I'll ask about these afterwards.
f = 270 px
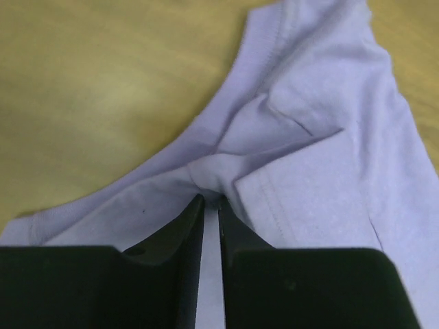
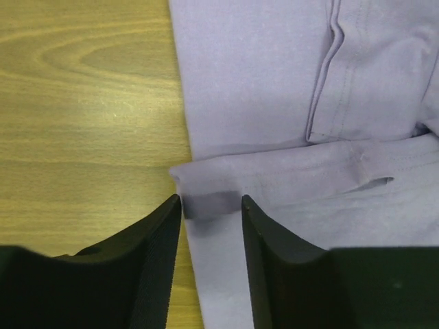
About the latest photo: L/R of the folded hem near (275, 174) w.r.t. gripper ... right
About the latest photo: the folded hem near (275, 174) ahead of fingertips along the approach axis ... 0.8 inches
